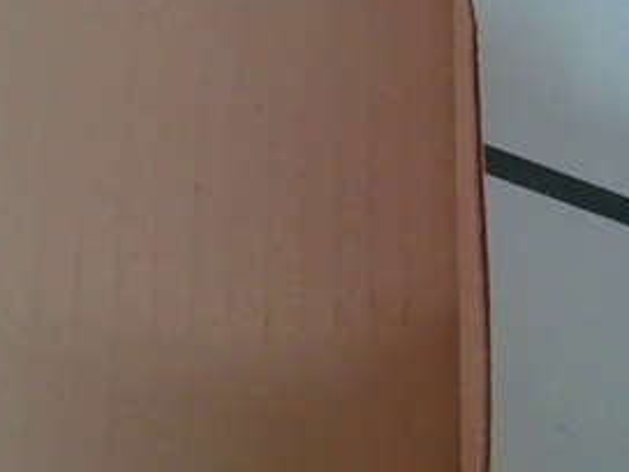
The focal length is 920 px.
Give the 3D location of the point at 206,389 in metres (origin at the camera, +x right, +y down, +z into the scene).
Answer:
(-0.012, 0.018, 0.110)

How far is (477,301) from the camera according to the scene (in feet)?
0.383

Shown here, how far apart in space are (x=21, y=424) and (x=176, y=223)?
28mm

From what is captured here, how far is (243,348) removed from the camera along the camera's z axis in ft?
0.367

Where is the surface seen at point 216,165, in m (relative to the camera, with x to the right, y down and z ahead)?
(-0.012, -0.009, 0.115)

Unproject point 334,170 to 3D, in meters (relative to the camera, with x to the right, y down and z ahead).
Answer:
(0.003, -0.008, 0.118)

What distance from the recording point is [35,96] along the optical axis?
4.40 inches

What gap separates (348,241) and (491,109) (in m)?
0.027

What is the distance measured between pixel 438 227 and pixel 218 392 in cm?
3.4

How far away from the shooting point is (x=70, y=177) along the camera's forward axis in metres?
0.112

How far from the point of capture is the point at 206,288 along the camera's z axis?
0.113 meters

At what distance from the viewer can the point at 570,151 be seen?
0.405 ft

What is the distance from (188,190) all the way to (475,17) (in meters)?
0.045

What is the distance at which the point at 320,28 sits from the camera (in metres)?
0.120

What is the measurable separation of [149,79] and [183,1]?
1.1 centimetres

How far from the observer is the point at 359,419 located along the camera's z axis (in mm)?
112

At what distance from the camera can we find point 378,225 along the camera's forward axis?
0.386ft
